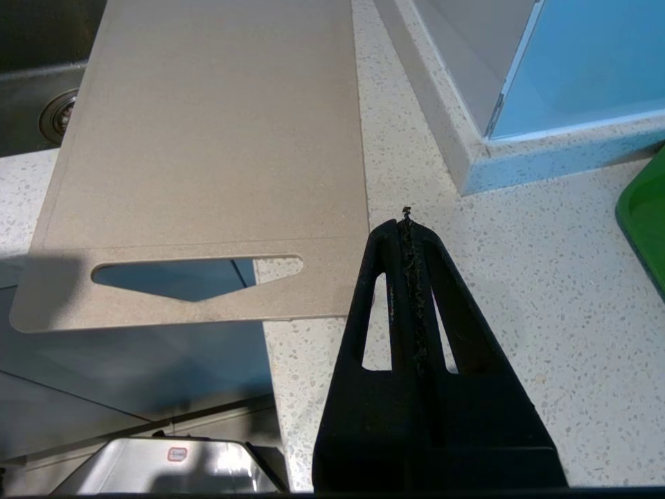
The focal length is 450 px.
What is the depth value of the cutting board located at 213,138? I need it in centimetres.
The camera is 38.9 centimetres from the cutting board located at 213,138.

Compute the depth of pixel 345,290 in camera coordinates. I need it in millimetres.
Roughly 316 millimetres from the viewpoint.

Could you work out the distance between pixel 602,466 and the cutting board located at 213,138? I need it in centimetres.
About 37.3 centimetres, straight-line.

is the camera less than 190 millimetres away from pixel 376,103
no

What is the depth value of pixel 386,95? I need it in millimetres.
The depth is 408 millimetres.

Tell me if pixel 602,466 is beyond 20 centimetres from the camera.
yes

